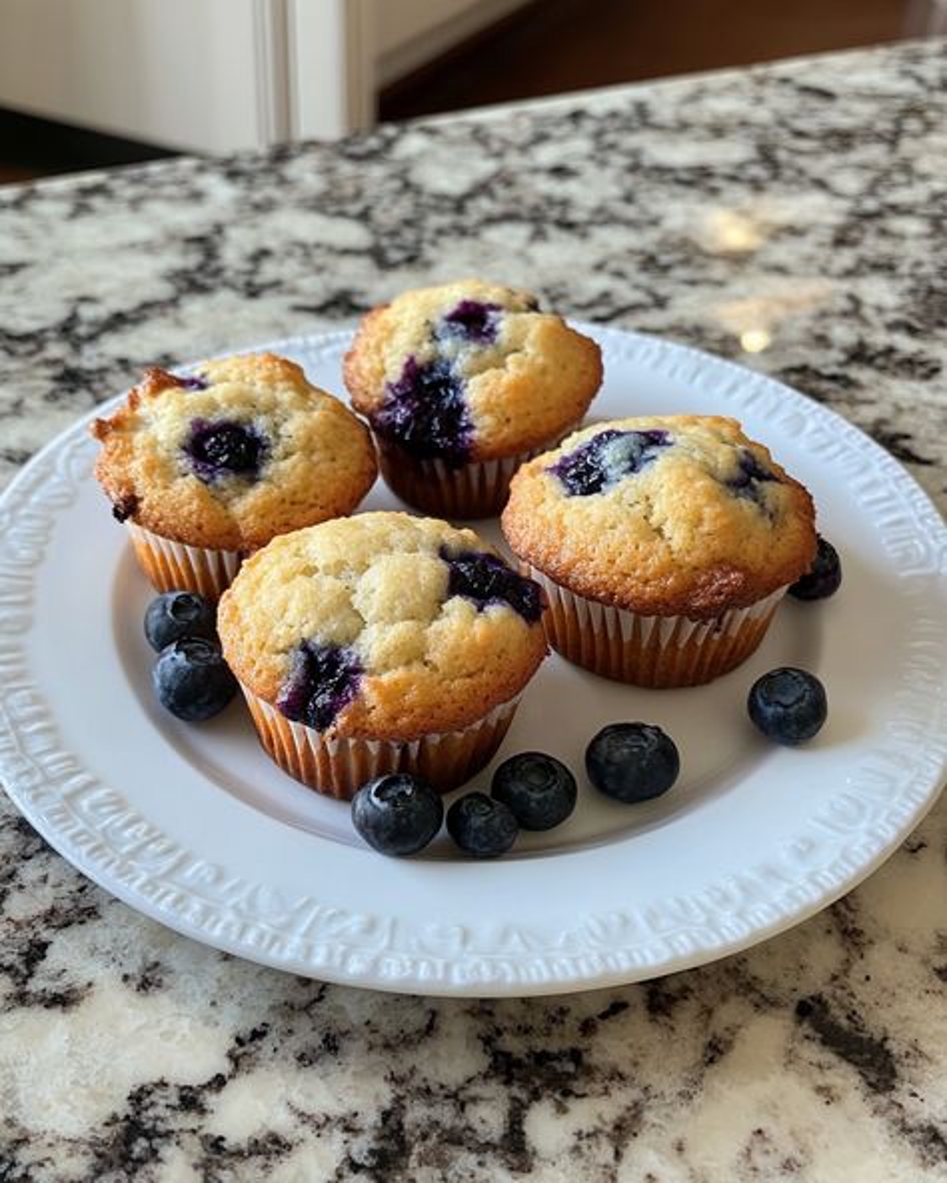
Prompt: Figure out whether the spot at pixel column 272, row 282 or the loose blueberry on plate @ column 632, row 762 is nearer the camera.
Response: the loose blueberry on plate @ column 632, row 762

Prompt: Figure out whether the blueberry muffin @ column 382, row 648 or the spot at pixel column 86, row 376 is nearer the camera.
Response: the blueberry muffin @ column 382, row 648

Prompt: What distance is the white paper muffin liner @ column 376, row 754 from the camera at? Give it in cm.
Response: ~42.9 centimetres

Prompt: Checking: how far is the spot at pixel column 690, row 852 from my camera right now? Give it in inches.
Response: ~16.3 inches

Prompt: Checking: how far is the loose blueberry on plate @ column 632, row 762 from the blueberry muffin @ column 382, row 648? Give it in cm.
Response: ~5.8 centimetres

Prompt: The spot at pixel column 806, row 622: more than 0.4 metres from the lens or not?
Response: yes

